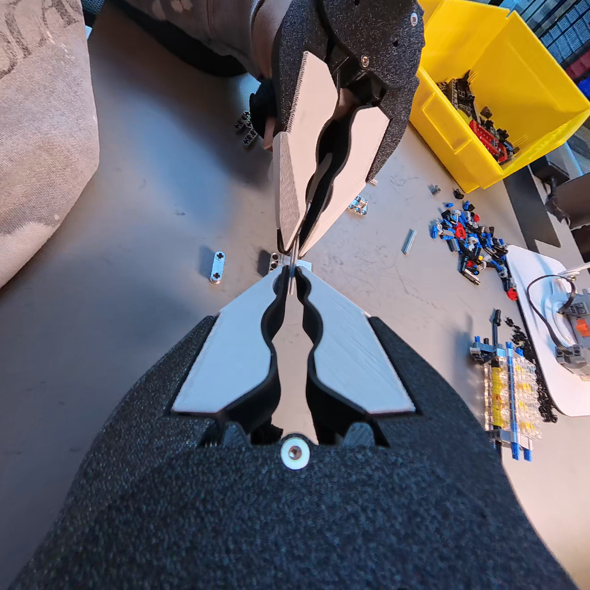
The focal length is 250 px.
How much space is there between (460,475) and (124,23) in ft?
1.255

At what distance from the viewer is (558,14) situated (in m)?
3.424

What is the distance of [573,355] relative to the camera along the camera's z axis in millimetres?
302

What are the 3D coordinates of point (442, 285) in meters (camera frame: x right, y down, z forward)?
(0.168, -0.011, 0.281)

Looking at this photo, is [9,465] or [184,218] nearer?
[9,465]

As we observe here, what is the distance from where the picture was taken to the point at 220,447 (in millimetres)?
53

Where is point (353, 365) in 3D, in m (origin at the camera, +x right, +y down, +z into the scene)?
(0.018, 0.022, 0.077)

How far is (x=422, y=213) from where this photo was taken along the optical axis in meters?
0.311

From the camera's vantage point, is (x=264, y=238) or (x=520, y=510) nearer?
(x=520, y=510)

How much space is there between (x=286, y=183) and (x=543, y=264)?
0.457 metres

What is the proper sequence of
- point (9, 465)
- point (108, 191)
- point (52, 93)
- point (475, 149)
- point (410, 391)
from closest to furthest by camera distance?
point (410, 391) < point (9, 465) < point (52, 93) < point (108, 191) < point (475, 149)

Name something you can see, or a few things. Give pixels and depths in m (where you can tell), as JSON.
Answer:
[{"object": "grey two-hole link", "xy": [217, 266], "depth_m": 0.179}, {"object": "white tray", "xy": [568, 393], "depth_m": 0.300}, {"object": "yellow bin", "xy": [510, 96], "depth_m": 0.459}, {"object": "yellow-and-clear assembly", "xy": [507, 389]}]

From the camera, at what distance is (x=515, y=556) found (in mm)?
40

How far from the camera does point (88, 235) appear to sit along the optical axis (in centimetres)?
16.0

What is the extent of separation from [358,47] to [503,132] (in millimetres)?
524

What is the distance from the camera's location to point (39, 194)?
5.31 inches

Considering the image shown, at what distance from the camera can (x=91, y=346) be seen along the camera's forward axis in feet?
0.469

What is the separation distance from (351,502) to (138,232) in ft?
0.634
